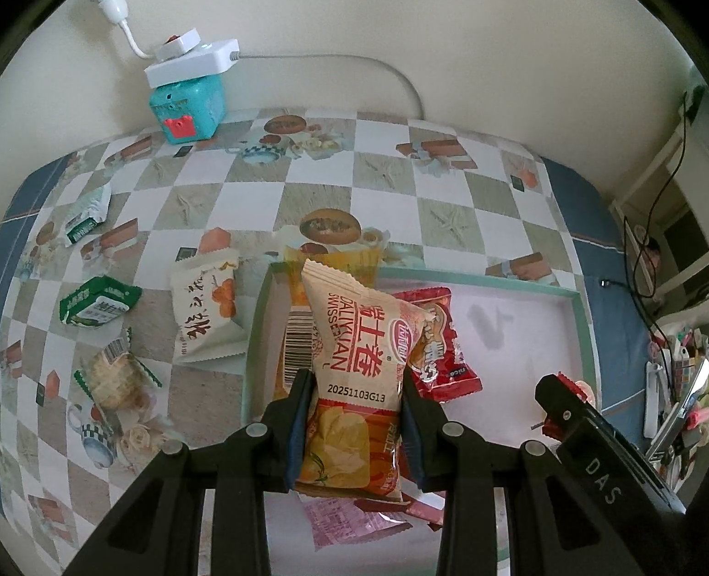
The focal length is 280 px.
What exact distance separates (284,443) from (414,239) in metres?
0.215

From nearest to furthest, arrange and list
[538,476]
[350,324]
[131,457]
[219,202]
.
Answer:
[538,476]
[350,324]
[131,457]
[219,202]

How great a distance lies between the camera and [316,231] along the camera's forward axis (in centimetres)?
24.3

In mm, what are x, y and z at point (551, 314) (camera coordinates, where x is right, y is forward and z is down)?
(200, 234, 23)

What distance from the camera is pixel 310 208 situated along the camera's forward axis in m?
0.253

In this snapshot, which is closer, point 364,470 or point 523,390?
point 364,470

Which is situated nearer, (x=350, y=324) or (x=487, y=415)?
(x=350, y=324)

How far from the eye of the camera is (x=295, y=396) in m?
0.092

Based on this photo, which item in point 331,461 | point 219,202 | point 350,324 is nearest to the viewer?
point 331,461

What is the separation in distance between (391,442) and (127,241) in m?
0.300

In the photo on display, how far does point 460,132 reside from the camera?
0.330 m

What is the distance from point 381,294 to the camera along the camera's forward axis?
0.125 meters

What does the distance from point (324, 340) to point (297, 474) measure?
50mm

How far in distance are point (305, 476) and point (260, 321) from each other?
123mm

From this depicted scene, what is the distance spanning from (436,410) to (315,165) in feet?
0.874

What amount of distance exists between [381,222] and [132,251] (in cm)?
25.1

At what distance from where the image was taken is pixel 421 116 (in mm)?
343

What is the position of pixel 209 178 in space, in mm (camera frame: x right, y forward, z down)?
(-156, 261, -122)

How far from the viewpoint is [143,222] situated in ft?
0.758

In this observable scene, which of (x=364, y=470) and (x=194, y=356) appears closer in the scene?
(x=364, y=470)

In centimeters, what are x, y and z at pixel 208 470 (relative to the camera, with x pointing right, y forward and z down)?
(-4.2, 6.0, 5.2)

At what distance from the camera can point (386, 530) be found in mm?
128

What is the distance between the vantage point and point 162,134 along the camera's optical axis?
0.294 m
